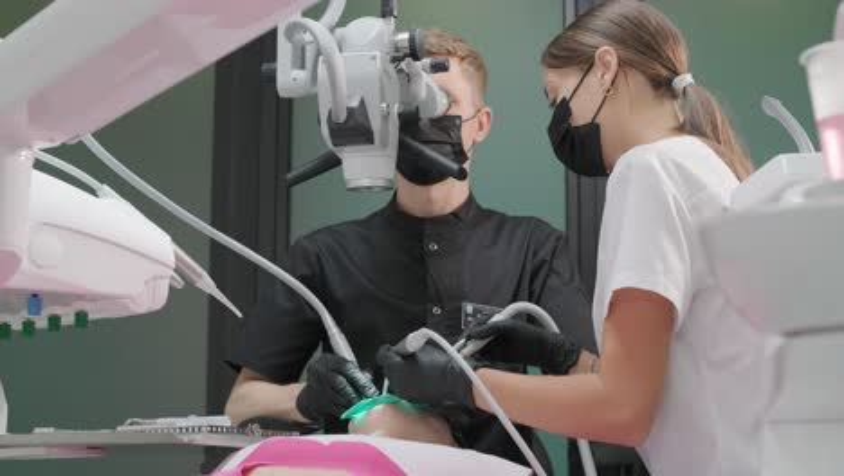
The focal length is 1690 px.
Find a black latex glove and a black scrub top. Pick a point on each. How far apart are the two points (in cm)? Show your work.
Black latex glove: pixel (527, 347), depth ~ 214.8 cm
Black scrub top: pixel (413, 294), depth ~ 271.2 cm
Difference across the image ~ 15.4 cm
Depth difference = 271.2 - 214.8 = 56.4 cm
Distance = sqrt(difference across the image**2 + depth difference**2) = sqrt(15.4**2 + 56.4**2) = 58.5 cm
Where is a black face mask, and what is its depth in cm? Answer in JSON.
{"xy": [577, 137], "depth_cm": 241.2}
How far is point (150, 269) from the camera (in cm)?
197.4
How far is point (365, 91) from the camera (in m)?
1.871
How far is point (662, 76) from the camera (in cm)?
227.0
